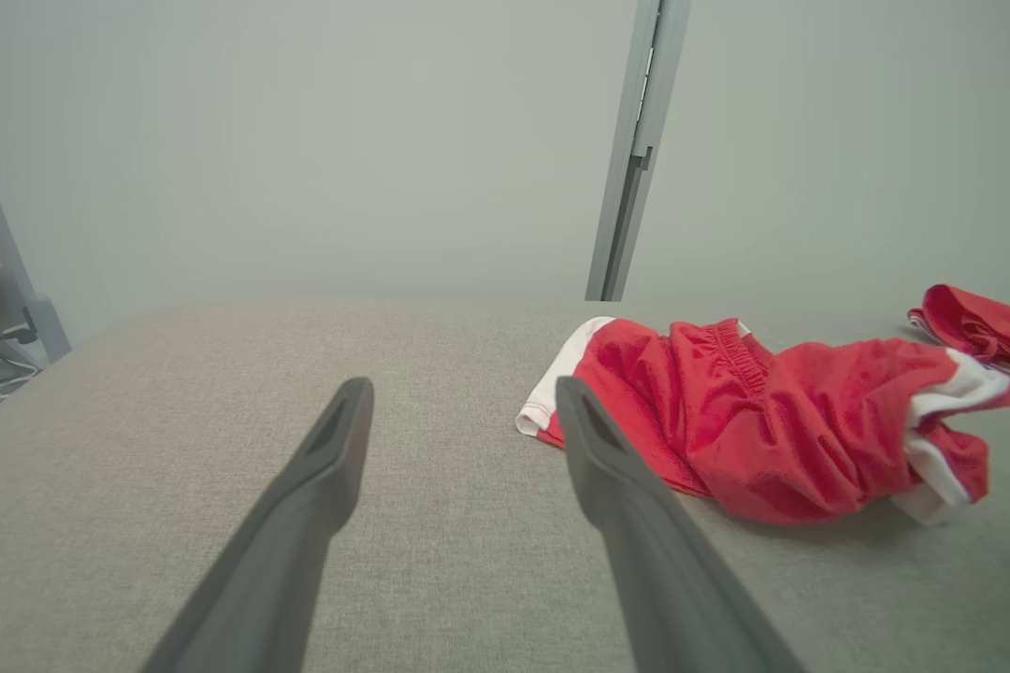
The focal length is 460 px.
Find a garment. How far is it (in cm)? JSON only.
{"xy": [794, 433], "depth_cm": 21.4}
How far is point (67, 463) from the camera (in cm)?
25.8
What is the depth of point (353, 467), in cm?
8.5
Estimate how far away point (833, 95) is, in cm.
65.2
